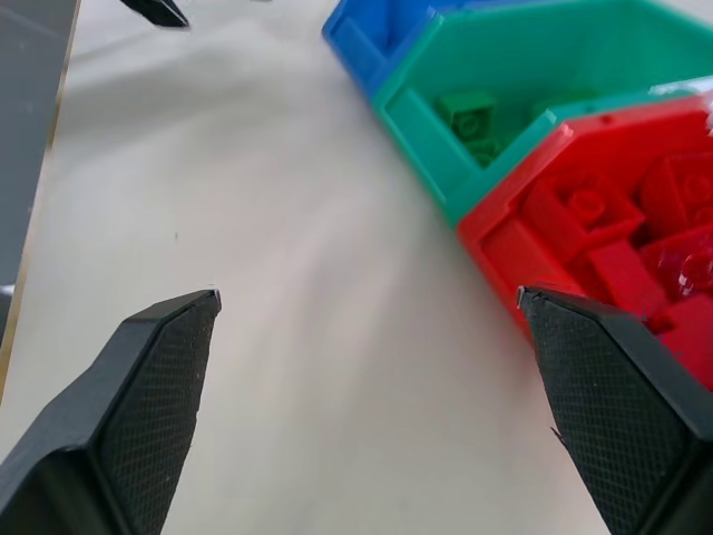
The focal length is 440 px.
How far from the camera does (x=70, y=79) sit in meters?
0.362

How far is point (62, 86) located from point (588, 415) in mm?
429

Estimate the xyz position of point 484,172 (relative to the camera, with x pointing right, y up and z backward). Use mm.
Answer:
(63, 45, -209)

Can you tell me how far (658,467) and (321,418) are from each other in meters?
0.141

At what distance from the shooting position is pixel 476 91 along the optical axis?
0.279 m

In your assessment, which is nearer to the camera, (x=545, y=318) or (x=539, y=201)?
(x=545, y=318)

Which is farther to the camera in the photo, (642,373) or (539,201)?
(539,201)

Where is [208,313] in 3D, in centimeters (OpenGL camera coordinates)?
(-3.0, -1.0, -9.4)

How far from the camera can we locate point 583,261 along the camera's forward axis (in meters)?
0.182

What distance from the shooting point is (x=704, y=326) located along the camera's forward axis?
166 millimetres

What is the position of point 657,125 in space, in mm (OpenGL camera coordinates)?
(134, 61, -189)

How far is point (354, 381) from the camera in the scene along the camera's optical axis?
0.643 ft

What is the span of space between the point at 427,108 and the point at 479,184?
6.5cm

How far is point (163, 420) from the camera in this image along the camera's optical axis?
70 millimetres

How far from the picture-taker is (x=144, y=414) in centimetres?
6.4

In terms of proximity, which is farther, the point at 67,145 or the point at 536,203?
the point at 67,145

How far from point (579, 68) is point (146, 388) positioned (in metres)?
0.340

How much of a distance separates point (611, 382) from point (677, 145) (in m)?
0.188

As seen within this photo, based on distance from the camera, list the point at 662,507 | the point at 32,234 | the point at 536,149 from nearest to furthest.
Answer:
the point at 662,507, the point at 536,149, the point at 32,234

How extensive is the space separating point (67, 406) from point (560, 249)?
18.0 cm

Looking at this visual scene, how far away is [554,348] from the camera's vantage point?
0.288ft

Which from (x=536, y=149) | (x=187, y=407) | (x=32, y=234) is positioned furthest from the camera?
(x=32, y=234)

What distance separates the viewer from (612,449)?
6.8 centimetres
